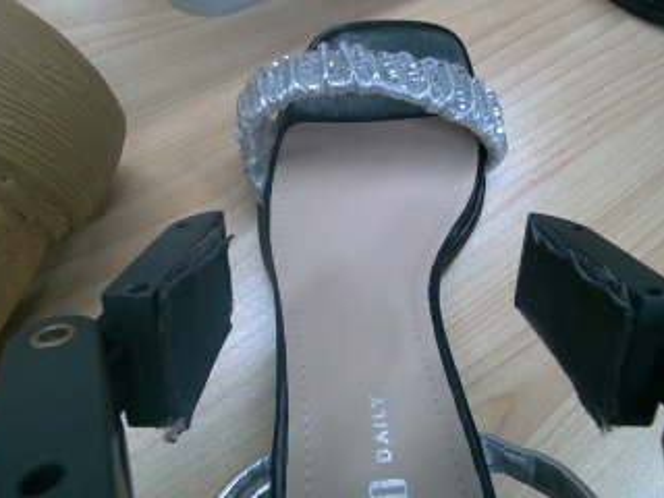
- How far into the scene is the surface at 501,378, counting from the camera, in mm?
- About 158 millimetres.
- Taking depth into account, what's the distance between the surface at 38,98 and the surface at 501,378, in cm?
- About 16.4 centimetres.
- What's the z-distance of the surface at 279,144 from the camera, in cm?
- About 17.0 centimetres.
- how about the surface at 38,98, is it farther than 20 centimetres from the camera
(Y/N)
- N.
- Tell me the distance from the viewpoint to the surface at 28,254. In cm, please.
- About 12.9 centimetres.
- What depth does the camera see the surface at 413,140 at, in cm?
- About 17.7 centimetres.
